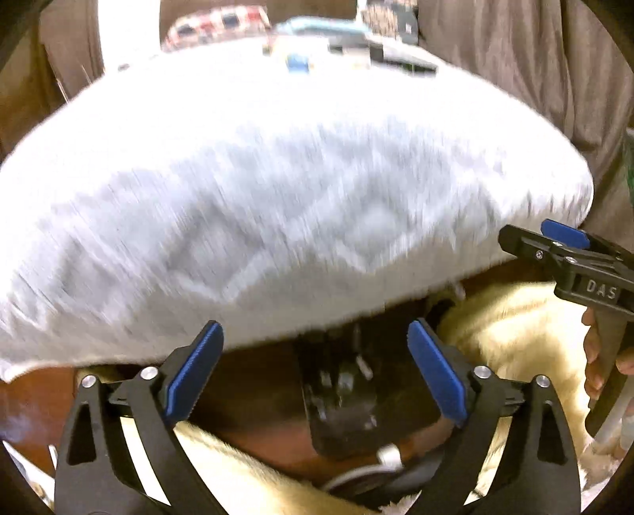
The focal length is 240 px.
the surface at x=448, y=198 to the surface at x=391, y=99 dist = 9.5 cm.
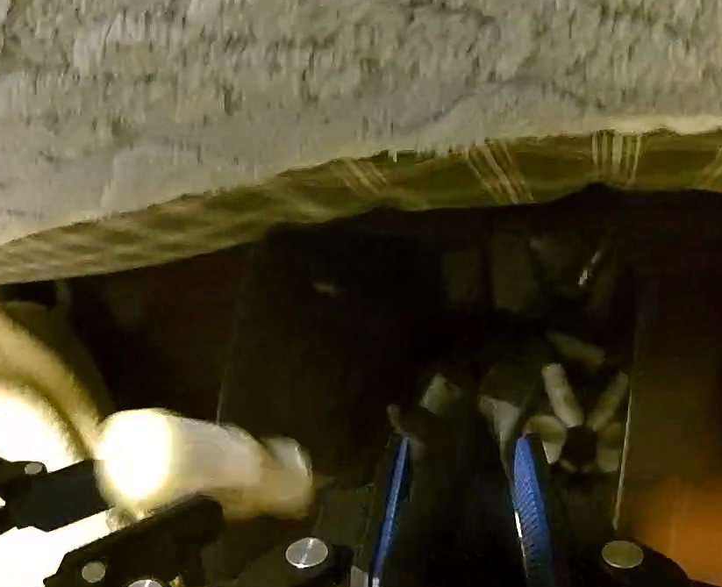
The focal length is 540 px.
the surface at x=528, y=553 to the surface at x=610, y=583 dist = 1.6 cm.
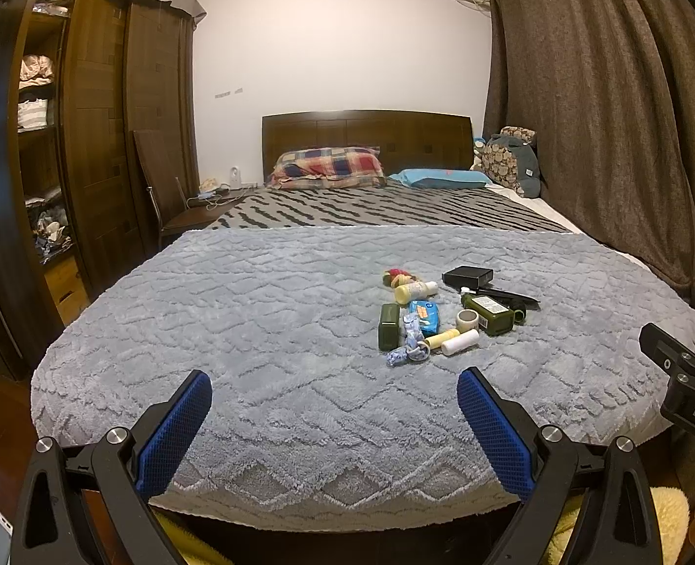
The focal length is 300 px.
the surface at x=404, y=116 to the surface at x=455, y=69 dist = 59.0 cm.
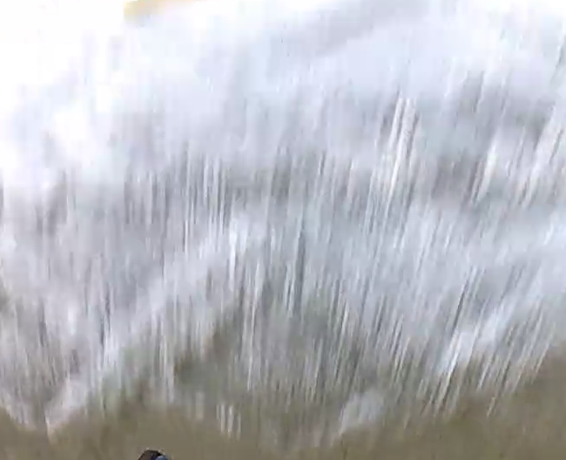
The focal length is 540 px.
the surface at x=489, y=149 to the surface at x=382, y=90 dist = 3.4 cm.
